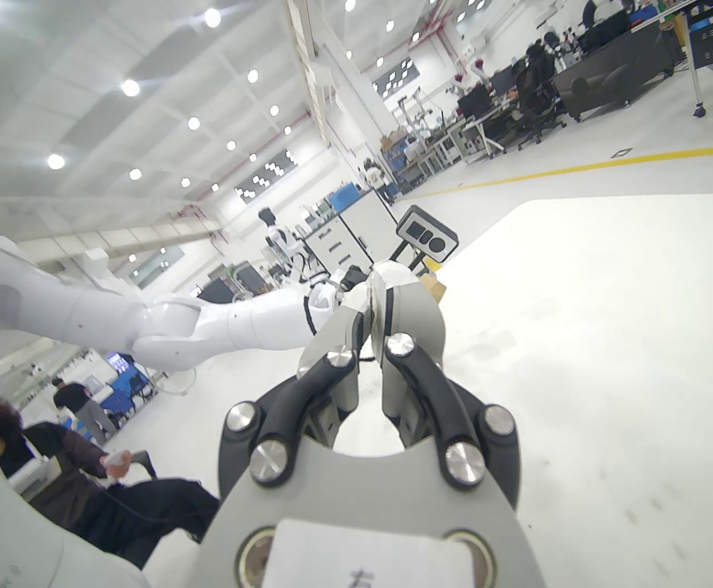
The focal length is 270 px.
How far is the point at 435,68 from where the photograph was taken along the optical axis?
5867 millimetres

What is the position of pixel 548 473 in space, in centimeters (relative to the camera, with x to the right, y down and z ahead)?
(14.9, 15.5, 19.4)

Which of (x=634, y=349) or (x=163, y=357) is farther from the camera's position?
(x=163, y=357)

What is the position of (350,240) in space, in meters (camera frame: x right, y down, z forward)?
(-0.069, -0.329, 2.395)

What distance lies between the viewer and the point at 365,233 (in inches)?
94.34

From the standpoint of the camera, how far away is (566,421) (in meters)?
0.215

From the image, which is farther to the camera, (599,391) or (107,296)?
(107,296)

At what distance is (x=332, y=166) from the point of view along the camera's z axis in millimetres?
6446

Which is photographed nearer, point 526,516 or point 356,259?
point 526,516

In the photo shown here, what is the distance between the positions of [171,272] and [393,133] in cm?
603.2

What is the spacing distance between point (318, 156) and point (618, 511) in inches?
278.43

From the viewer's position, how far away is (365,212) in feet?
7.751

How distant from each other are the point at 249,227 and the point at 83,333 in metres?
6.635

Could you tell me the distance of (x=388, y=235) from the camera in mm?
2463

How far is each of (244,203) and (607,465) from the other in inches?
286.01

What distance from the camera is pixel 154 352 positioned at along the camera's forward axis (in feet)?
1.501

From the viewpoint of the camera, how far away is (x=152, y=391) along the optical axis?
212.98 inches

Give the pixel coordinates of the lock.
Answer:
[434, 286]
